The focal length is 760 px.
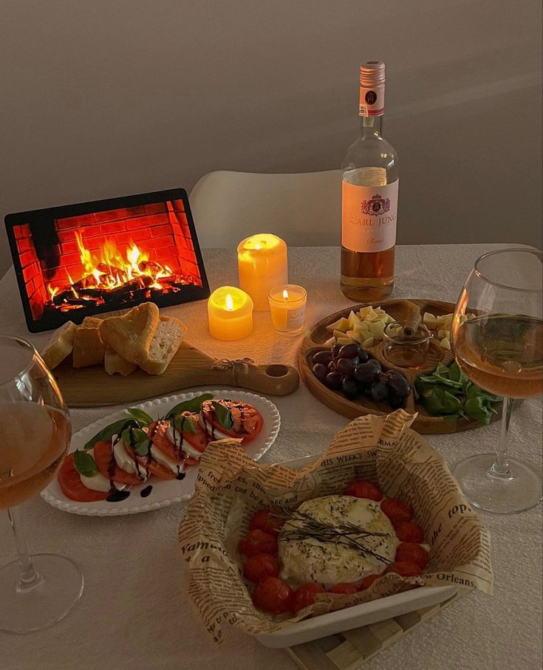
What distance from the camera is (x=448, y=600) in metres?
0.78

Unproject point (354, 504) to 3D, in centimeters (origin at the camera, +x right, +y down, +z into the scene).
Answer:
(9, 18, 80)

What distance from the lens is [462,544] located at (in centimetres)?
72

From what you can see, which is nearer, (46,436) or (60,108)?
(46,436)

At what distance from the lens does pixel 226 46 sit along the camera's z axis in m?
2.22

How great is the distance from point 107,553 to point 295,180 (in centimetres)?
124

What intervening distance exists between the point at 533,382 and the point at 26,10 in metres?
1.90

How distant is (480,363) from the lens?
33.6 inches

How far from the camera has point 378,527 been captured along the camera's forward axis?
0.78 meters

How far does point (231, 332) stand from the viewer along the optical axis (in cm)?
132

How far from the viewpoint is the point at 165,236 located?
4.78 ft

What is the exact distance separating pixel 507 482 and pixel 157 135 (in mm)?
1738

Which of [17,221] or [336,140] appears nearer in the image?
[17,221]

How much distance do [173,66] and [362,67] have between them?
3.86 ft

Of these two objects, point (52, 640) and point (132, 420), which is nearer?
point (52, 640)

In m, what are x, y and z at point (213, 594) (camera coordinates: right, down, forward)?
(-0.05, 0.24, 0.69)

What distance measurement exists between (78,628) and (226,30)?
1.85m

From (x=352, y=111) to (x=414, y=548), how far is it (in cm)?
182

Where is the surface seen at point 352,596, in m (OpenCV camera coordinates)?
(0.07, 0.23, 0.68)

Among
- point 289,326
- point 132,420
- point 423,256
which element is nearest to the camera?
point 132,420

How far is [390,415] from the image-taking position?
2.71 feet

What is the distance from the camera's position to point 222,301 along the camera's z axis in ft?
4.27

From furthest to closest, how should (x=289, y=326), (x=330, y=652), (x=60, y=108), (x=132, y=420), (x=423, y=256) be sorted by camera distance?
(x=60, y=108) → (x=423, y=256) → (x=289, y=326) → (x=132, y=420) → (x=330, y=652)
